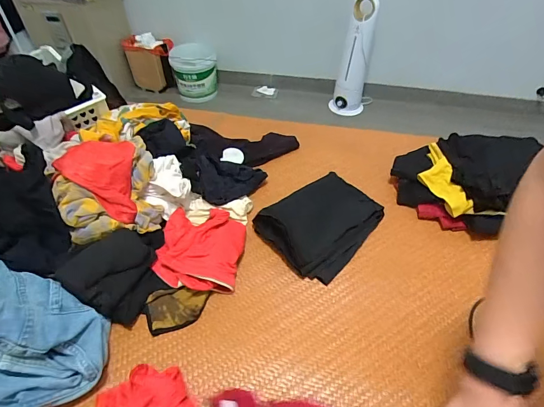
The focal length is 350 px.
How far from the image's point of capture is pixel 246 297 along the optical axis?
2.108 feet

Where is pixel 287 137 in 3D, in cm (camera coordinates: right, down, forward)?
(4.2, -17.5, 92.1)

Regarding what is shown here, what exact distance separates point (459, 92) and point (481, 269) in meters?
1.761

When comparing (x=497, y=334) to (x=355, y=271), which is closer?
(x=497, y=334)

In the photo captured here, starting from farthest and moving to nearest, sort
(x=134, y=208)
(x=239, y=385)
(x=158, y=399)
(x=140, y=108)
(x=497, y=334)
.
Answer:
(x=140, y=108), (x=134, y=208), (x=239, y=385), (x=158, y=399), (x=497, y=334)

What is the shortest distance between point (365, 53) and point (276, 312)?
1642 mm

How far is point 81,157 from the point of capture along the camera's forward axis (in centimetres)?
65.3

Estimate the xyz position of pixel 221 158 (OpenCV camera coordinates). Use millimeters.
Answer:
(-123, -111, 857)

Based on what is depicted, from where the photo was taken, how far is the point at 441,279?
0.658 m

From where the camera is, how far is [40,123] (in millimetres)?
749

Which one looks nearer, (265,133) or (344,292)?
(344,292)

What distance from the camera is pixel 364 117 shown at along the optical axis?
6.799ft

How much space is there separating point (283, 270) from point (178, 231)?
0.223 m

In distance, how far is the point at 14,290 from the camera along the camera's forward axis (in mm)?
554

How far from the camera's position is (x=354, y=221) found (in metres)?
0.726

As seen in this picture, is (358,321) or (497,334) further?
(358,321)

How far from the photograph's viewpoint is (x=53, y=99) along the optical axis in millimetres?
784

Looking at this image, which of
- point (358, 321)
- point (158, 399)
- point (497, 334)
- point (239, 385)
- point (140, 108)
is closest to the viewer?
point (497, 334)

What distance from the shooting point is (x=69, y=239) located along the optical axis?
2.099 feet

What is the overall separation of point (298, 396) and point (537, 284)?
36.3 cm

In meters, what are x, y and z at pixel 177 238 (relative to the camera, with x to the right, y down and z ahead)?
(-0.187, 0.069, 0.688)

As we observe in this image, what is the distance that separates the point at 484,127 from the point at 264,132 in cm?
165.5

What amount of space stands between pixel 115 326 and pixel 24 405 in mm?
159
